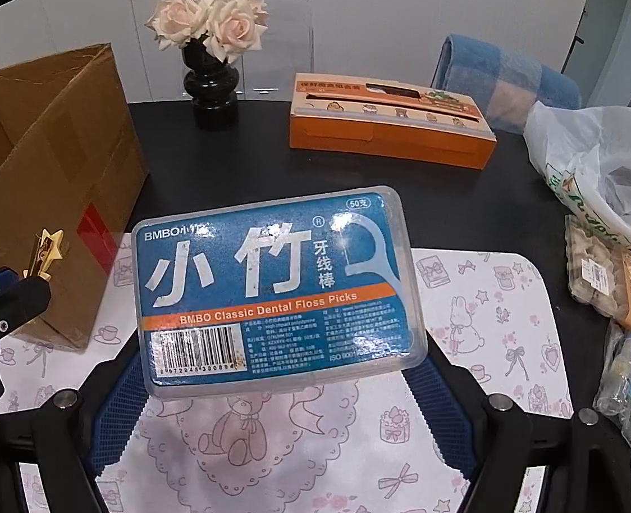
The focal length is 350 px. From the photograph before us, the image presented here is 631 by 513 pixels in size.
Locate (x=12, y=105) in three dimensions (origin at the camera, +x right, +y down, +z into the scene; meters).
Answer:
(-0.454, -0.225, 0.337)

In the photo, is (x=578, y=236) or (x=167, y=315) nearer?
(x=167, y=315)

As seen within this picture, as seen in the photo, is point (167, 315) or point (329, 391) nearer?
point (167, 315)

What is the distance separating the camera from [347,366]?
0.089 meters

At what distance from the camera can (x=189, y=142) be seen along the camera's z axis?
1.719ft

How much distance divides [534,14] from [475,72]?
81.8 centimetres

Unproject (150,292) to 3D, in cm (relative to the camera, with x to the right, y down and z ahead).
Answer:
(-4.6, 1.1, 9.0)

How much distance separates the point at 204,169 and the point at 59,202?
25.5 centimetres

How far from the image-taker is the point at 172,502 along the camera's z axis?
0.249 metres

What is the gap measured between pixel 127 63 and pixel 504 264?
1.478 m

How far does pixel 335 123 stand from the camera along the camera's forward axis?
0.488 meters

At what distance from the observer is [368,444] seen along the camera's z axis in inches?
11.93

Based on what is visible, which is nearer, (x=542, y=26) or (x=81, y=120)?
(x=81, y=120)

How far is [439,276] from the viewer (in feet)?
1.377

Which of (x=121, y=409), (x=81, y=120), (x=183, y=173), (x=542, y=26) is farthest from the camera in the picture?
(x=542, y=26)

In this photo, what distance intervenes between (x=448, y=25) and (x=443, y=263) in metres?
1.150

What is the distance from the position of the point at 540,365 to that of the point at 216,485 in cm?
39.3

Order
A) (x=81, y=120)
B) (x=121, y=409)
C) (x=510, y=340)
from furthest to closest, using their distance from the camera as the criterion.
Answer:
(x=510, y=340) → (x=81, y=120) → (x=121, y=409)

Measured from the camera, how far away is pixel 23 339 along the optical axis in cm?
30.6

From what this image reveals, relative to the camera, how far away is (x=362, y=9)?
3.360 feet

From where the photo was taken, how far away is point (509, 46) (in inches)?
43.21

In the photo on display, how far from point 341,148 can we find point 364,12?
89.0 cm

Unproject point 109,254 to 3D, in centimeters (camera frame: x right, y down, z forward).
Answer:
(-25.3, 0.0, 37.6)
